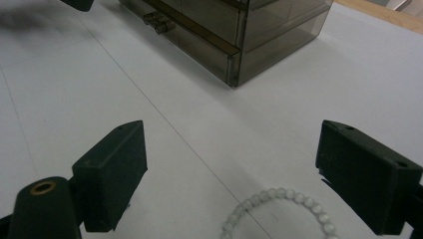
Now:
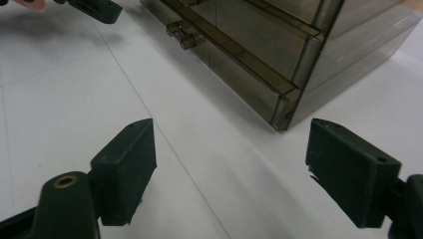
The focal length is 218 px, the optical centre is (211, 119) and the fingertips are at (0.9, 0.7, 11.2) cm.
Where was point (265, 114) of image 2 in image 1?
[222, 76]
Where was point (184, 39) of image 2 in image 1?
[157, 25]
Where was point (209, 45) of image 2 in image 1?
[178, 28]
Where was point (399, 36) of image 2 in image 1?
[315, 18]
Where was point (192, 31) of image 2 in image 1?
[164, 19]
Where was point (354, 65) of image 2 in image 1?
[281, 36]
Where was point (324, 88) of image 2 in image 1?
[261, 52]
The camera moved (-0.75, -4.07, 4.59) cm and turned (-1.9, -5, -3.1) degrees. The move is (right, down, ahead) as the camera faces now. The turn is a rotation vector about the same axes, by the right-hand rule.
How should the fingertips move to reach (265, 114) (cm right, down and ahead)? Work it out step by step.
In image 1: (222, 76)
Lens distortion: small
With the camera's turn undone = (222, 76) rotated by (1.9, 5, 3.1) degrees = (244, 69)
Shift in y = 69 - 114 = -45 px
Pixels from centre = 69 - 119 = -50 px
Depth = (focal length * move down - pixels from centre * move ahead) / shift = (218 * (-4.07) - (-50) * 4.59) / (-45) = (-887.26 - (-229.5)) / (-45) = -657.76 / (-45) = 14.6 cm
Right of the camera = (x - centre x) * depth / focal length = (265 - 211) * 14.6 / 218 = 3.6 cm
Down from the camera = (y - centre y) * depth / focal length = (114 - 119) * 14.6 / 218 = -0.3 cm
From the fingertips = (right, down, depth) - fingertips = (3.6, -0.3, 14.6) - (0.9, 0.7, 11.2) = (2.7, -1.0, 3.4) cm
Is that point where the fingertips would close? no
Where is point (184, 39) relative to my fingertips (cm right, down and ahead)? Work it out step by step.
In image 1: (157, 25)
Lens distortion: small
With the camera's turn undone = (157, 25) rotated by (1.9, 5, 3.1) degrees = (181, 16)
Shift in y = 16 - 39 = -23 px
Pixels from centre = 16 - 119 = -103 px
Depth = (focal length * move down - pixels from centre * move ahead) / shift = (218 * (-4.07) - (-103) * 4.59) / (-23) = (-887.26 - (-472.77)) / (-23) = -414.49 / (-23) = 18.0 cm
Right of the camera = (x - centre x) * depth / focal length = (184 - 211) * 18.0 / 218 = -2.2 cm
Down from the camera = (y - centre y) * depth / focal length = (39 - 119) * 18.0 / 218 = -6.6 cm
From the fingertips = (right, down, depth) - fingertips = (-2.2, -6.6, 18.0) - (0.9, 0.7, 11.2) = (-3.1, -7.3, 6.8) cm
Is that point where the fingertips would close? no
